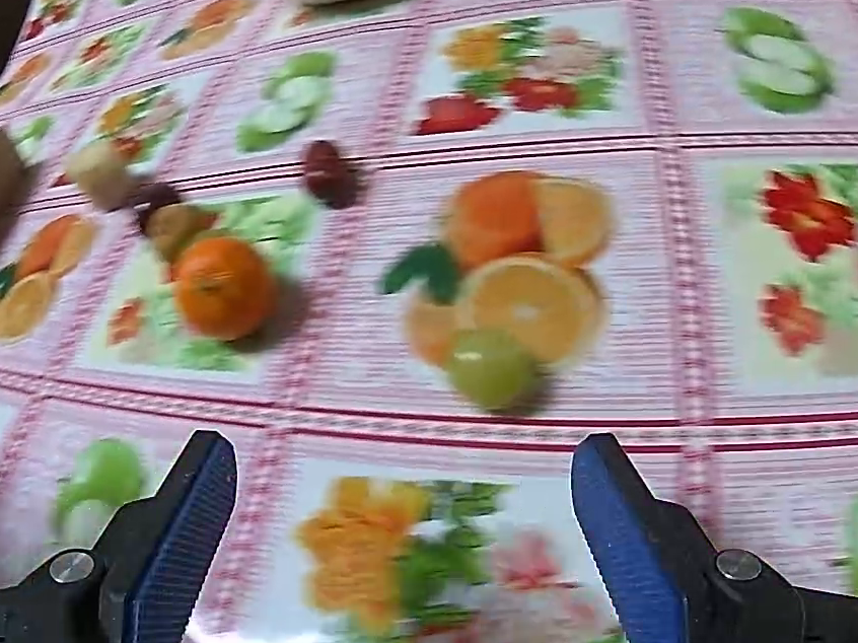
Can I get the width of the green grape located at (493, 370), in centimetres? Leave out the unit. 2.5
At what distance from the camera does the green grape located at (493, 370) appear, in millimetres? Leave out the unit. 165
